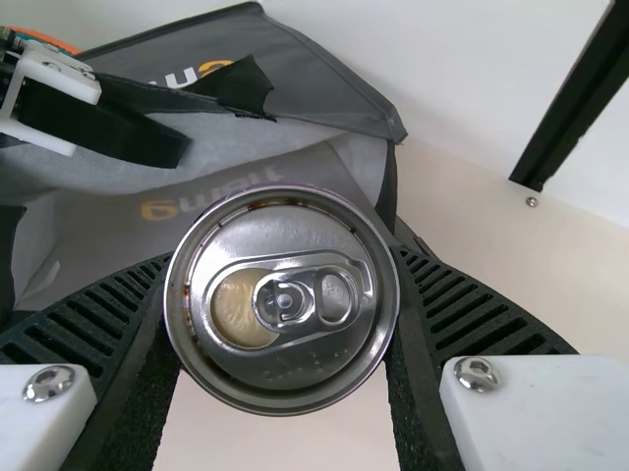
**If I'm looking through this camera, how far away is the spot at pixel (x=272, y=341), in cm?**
9.0 cm

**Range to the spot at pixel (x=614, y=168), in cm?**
38.9 cm

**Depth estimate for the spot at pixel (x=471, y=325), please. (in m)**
0.083 m

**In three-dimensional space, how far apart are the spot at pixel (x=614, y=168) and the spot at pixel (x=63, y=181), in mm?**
487 mm

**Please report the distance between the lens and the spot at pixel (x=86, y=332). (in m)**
0.080 m

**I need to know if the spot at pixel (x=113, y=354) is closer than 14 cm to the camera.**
yes

